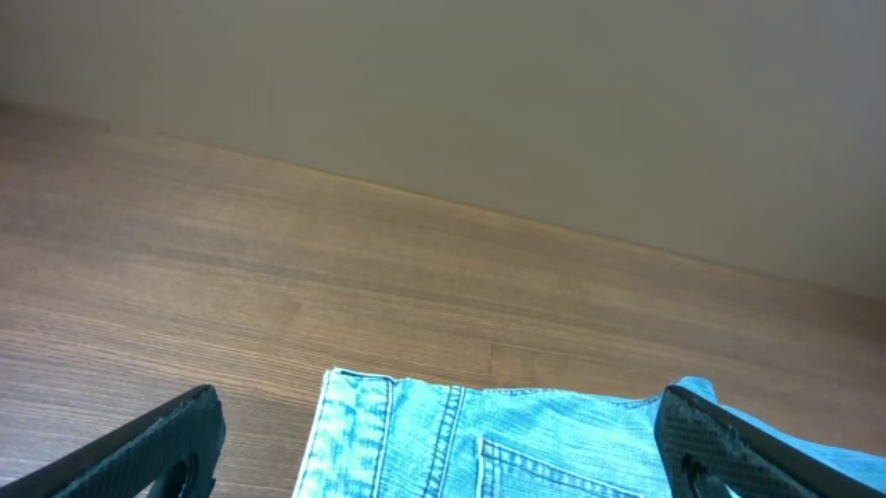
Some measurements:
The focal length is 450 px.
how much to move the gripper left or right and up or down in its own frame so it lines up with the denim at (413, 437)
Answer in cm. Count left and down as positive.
(2.0, 16.2)
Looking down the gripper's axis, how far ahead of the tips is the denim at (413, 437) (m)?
0.134
